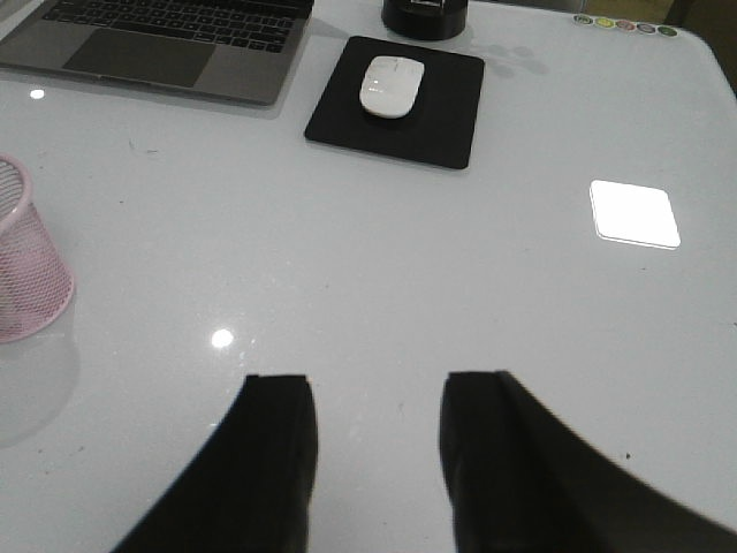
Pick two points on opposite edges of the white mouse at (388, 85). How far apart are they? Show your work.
Physical span ~ 5.8 cm
Opposite edges: (363, 77), (416, 94)
Span in the image = sqrt((416 - 363)**2 + (94 - 77)**2) = 56 px
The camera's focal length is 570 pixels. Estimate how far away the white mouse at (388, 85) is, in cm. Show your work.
Depth = focal length * physical span / span in the image = 570 * 5.8 / 56 = 59.0 cm
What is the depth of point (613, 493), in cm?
7.5
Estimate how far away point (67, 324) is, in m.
0.404
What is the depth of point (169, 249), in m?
0.455
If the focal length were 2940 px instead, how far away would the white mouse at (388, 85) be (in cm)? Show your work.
Depth = focal length * physical span / span in the image = 2940 * 5.8 / 56 = 304.5 cm
